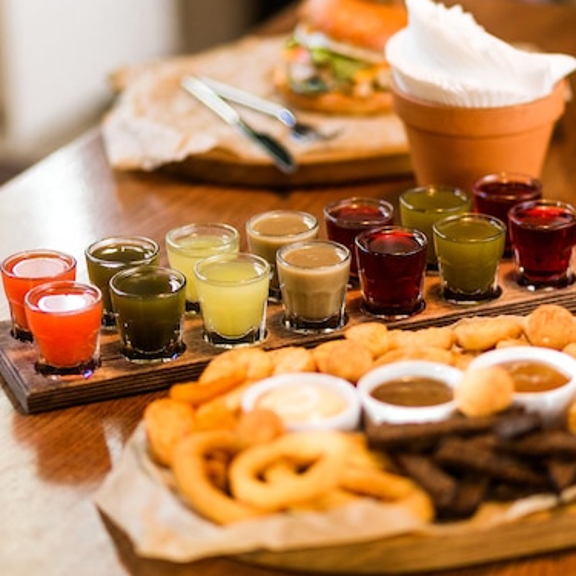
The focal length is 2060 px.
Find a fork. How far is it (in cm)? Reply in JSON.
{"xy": [269, 111], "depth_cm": 175.0}
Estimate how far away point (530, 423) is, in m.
1.152
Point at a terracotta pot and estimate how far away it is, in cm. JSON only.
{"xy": [478, 137], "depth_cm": 149.5}
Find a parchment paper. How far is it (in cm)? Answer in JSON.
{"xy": [372, 521], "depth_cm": 111.5}
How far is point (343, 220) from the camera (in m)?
1.418
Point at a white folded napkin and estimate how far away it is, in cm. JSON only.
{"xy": [466, 60], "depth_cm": 147.2}
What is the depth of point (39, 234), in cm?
152.4
